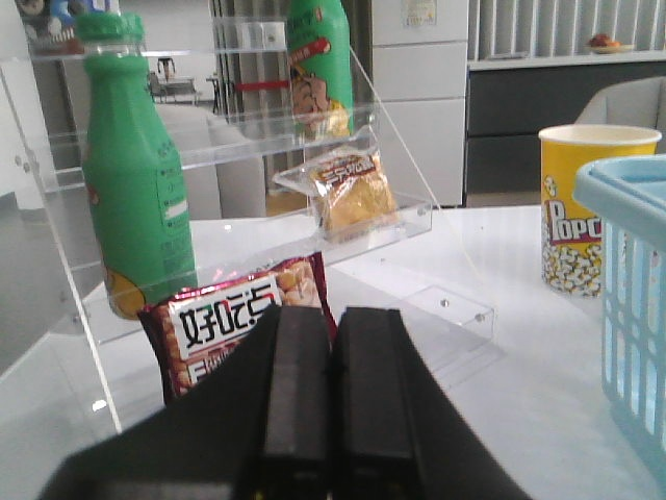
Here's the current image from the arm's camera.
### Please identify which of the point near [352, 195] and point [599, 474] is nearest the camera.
Going with point [599, 474].

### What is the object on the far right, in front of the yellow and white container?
A light blue plastic basket

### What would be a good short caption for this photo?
Snacks and drinks on a clear rack

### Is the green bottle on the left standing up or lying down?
It is standing upright.

